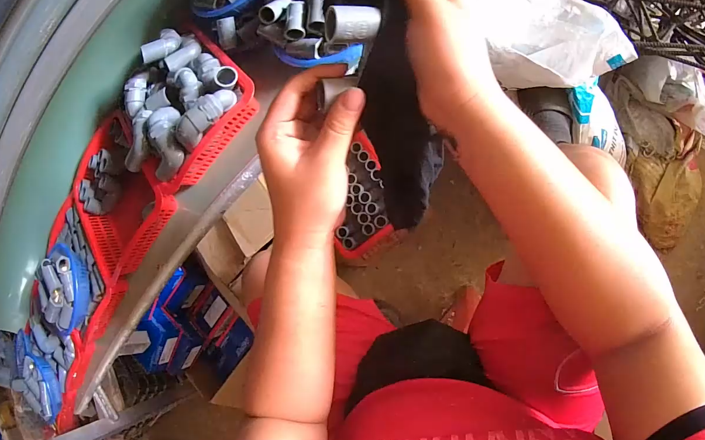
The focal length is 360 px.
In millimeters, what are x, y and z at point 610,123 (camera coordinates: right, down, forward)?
(623, -266, 705)

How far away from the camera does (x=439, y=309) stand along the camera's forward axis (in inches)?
38.20

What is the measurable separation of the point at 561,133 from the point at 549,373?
1.768 ft

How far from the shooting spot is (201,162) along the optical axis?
0.506 metres

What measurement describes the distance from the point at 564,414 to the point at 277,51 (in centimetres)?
57.7

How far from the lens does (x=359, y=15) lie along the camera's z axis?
0.699ft

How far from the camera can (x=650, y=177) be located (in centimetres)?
80.2

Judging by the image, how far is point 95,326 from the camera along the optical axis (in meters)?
0.549

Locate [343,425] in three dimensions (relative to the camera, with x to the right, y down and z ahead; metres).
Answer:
(-0.019, 0.280, 0.437)

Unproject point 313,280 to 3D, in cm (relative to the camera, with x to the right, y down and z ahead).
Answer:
(-3.4, 5.1, 30.5)

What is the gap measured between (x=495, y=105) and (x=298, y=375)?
0.294m

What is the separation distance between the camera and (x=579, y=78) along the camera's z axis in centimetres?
57.9

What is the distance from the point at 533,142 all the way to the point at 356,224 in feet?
2.031

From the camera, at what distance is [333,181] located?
268 millimetres

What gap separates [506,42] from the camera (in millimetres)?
660

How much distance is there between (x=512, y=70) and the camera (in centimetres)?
65.1

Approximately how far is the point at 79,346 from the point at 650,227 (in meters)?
1.532
